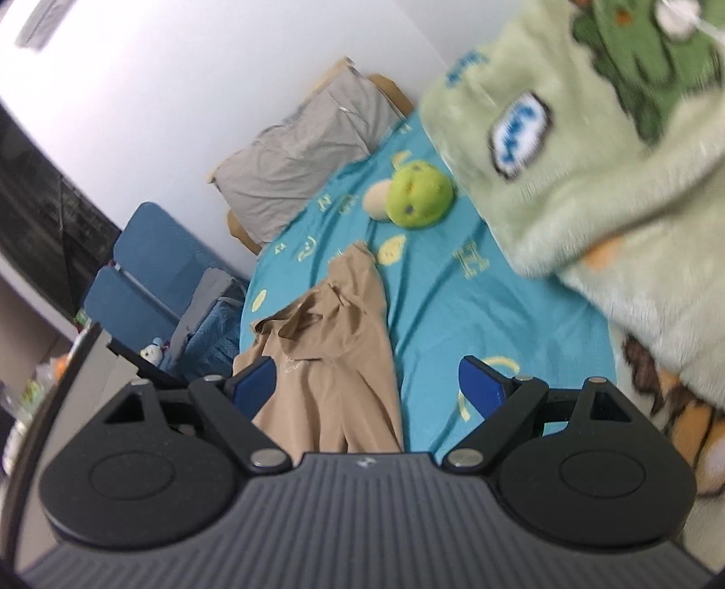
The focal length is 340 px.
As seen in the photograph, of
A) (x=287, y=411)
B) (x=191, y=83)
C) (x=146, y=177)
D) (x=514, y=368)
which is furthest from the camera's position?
(x=146, y=177)

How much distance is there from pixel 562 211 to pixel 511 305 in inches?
7.46

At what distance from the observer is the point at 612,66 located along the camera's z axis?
0.165 m

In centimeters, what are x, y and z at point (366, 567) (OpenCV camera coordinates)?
(0.0, 3.8, 3.3)

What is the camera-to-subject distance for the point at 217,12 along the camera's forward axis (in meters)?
0.877

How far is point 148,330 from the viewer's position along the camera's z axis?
142.3cm

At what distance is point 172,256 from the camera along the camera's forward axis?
1.331m

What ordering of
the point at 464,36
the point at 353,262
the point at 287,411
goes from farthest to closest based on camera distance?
the point at 464,36 > the point at 353,262 > the point at 287,411

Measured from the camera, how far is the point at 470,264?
17.99 inches

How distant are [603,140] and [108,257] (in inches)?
76.53

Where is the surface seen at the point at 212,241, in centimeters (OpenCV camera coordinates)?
(-69.4, -18.1, 138.1)

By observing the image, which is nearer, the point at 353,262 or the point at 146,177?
the point at 353,262

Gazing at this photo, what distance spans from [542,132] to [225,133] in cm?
124.9

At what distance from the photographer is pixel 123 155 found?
109.5cm

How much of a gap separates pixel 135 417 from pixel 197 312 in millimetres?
1284

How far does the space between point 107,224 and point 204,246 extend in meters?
0.564

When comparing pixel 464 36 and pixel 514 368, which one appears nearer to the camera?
pixel 514 368

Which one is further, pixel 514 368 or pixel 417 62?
pixel 417 62

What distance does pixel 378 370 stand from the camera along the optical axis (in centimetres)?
39.5

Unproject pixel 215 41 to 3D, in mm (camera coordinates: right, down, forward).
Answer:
(-584, -918, 945)

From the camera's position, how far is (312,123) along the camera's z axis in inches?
41.19

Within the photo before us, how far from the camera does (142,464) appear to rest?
47 millimetres

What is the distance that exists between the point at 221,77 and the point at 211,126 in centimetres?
20.5
